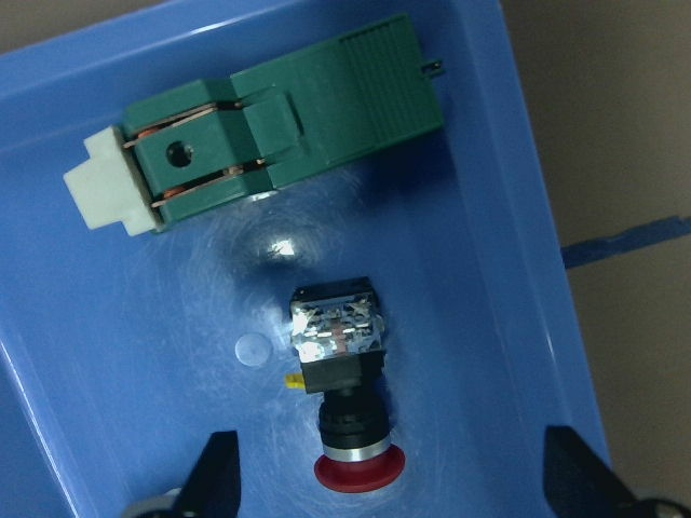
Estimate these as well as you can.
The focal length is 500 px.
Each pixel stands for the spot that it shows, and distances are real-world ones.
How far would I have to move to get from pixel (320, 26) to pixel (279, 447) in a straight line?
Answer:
approximately 18.0 centimeters
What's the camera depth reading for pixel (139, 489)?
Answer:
approximately 23.1 centimeters
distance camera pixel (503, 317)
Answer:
approximately 21.7 centimeters
